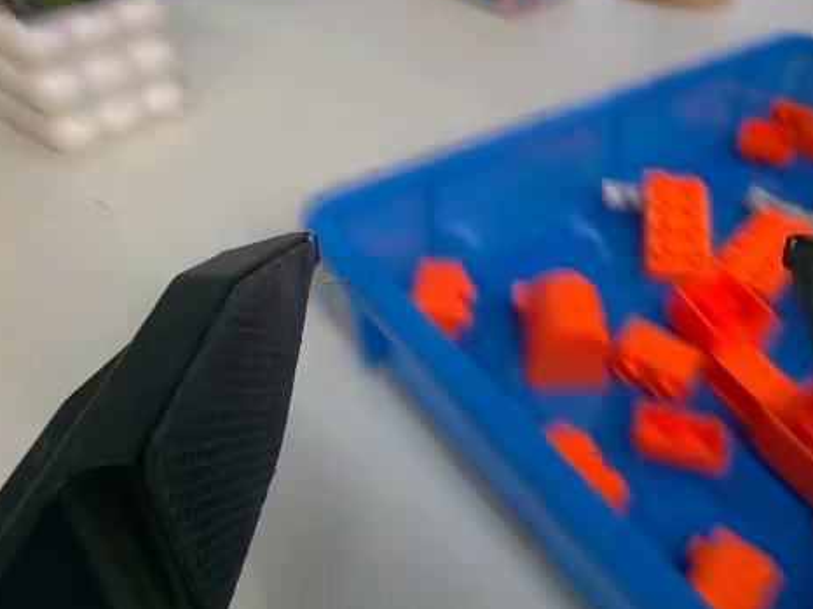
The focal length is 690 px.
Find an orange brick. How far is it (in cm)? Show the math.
Location: (677, 201)
Edges: (644, 225), (710, 225)
Span in the image = 710 − 644 = 66 px
Physical span ≈ 3.3 cm
Depth = focal length × physical span / span in the image = 690 × 3.3 / 66 = 34.5 cm
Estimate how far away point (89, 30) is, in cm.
37.1
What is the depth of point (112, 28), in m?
0.381
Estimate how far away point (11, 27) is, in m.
0.361
